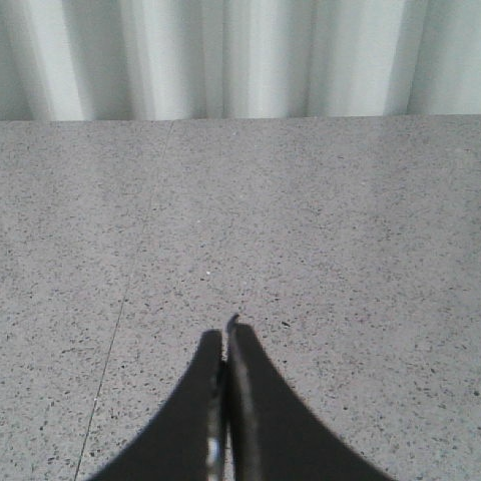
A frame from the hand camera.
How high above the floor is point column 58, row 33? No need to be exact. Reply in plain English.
Point column 58, row 33 is 0.11 m above the floor.
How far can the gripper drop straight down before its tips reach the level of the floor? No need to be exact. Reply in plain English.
The fingertips are 0.17 m off the floor.
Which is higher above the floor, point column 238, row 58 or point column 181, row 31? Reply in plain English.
The one that's higher is point column 181, row 31.
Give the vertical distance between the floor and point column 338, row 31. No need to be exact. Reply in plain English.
Measured up from the floor, point column 338, row 31 is at 0.10 m.
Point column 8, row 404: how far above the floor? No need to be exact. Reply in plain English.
Measured up from the floor, point column 8, row 404 is at 0.00 m.
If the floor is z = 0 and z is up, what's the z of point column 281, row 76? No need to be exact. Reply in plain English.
Point column 281, row 76 is 0.05 m above the floor.
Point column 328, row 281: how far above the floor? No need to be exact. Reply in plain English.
Relative to the floor, the height of point column 328, row 281 is 0.00 m.
